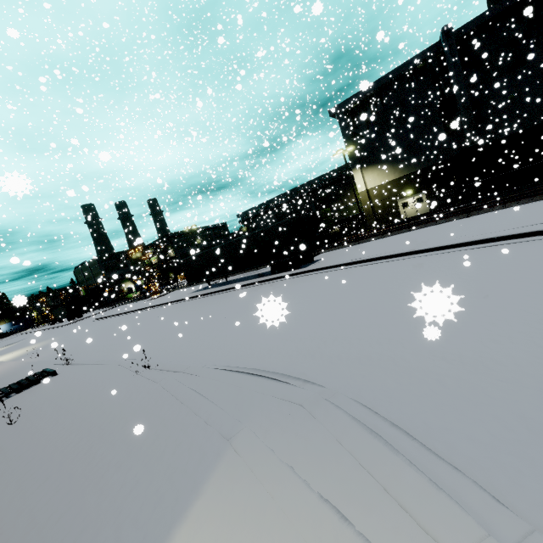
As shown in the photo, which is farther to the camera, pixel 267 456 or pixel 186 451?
pixel 186 451

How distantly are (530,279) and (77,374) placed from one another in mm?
14648

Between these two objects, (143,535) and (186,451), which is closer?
(143,535)

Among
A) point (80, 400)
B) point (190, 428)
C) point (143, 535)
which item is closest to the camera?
point (143, 535)

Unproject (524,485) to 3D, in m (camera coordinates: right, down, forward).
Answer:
(2.22, 1.88, 2.38)

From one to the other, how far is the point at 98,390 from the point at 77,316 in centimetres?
6689

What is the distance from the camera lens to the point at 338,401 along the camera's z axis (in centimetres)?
416

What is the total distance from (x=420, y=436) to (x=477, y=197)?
3038 cm

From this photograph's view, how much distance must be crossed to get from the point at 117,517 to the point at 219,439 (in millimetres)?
1354

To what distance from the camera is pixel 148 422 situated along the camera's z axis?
504 cm

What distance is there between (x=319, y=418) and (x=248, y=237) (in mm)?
18865

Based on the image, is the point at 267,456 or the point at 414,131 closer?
the point at 267,456

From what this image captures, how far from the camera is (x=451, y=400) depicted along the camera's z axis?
11.7ft

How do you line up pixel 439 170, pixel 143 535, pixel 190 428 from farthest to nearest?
1. pixel 439 170
2. pixel 190 428
3. pixel 143 535

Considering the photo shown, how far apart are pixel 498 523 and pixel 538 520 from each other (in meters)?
0.32

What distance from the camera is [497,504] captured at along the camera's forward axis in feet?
7.38

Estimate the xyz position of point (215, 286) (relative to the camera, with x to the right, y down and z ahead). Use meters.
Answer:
(-5.77, 1.52, 27.75)

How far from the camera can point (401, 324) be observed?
6.19m

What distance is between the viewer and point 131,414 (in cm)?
564

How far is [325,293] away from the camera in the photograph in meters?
11.2

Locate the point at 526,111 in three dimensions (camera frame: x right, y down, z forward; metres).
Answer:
(23.15, -14.52, 24.66)

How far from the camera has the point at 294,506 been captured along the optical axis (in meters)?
2.55

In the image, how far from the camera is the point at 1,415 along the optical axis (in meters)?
8.56
